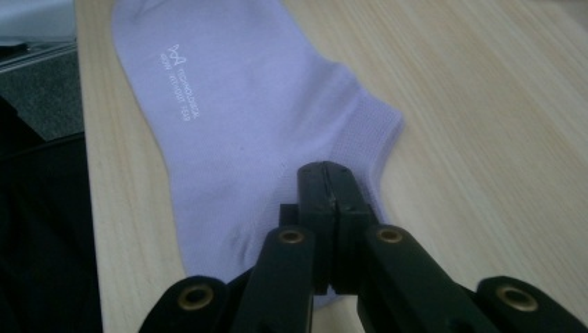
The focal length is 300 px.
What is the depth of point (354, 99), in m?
0.122
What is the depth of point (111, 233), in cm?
11.4
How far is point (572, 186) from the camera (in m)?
0.116
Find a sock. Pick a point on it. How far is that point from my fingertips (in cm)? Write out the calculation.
Where the fingertips would meet: at (317, 184), depth ≈ 11.2 cm
Sock: at (258, 108), depth ≈ 13.3 cm
Ahead = object depth - fingertip depth = 13.3 - 11.2 = 2.1 cm
Right of the fingertips ≈ -2.4 cm
Down from the fingertips ≈ -3.2 cm
Straight-line distance = √(ahead² + right² + down²) = √(2.1² + (-2.4)² + (-3.2)²) = 4.5 cm
